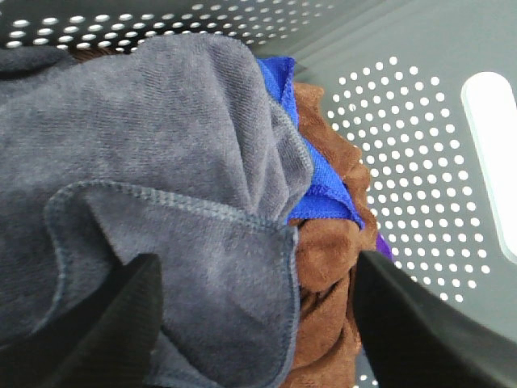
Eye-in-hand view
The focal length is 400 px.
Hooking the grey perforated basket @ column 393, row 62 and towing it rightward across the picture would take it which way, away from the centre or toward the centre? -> away from the centre
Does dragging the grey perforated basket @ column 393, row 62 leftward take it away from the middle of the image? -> no
